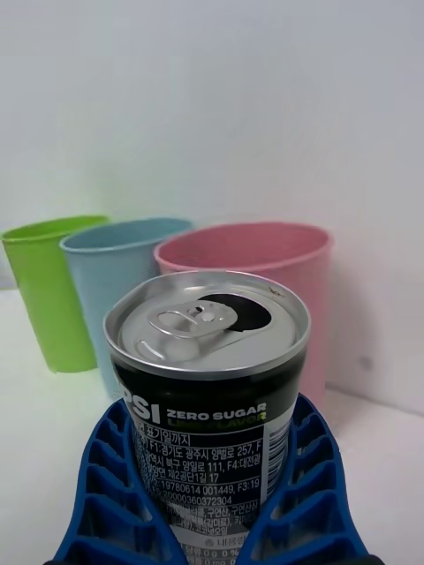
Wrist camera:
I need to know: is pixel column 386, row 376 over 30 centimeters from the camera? Yes.
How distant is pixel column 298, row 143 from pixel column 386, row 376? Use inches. About 11.3 inches.
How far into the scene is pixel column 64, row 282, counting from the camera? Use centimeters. About 49.3 centimeters.
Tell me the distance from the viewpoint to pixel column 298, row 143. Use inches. About 14.6 inches.
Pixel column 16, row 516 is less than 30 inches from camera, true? Yes.
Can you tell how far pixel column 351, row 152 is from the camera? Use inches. About 13.5 inches.
